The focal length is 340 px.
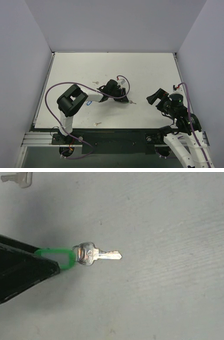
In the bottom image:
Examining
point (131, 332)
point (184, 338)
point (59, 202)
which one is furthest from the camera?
point (59, 202)

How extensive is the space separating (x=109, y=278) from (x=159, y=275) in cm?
5.5

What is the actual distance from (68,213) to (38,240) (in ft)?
0.167

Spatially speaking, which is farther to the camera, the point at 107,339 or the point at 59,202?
the point at 59,202

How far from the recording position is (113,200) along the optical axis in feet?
1.199

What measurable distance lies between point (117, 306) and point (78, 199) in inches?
4.93

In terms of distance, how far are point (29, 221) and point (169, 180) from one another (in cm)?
17.6

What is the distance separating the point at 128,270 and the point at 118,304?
0.036m

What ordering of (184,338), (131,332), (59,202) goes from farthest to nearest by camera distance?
(59,202) → (131,332) → (184,338)

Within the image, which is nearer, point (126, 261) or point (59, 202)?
point (126, 261)

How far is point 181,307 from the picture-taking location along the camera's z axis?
0.324 meters

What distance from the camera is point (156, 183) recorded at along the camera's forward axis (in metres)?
0.345

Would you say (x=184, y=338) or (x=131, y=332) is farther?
(x=131, y=332)

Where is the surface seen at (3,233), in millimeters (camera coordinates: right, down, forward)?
(-139, -29, 438)

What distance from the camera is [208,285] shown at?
314 millimetres

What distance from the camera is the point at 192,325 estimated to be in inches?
12.54

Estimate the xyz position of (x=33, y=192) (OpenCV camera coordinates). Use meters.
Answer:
(-0.094, -0.075, 0.417)

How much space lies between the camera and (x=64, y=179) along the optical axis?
1.302ft

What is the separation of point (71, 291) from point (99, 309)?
0.132 ft

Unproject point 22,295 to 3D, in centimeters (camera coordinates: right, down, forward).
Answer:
(-11.2, 4.8, 41.7)

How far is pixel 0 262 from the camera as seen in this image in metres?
0.312

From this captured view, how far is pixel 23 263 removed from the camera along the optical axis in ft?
1.065

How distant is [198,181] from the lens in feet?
1.069
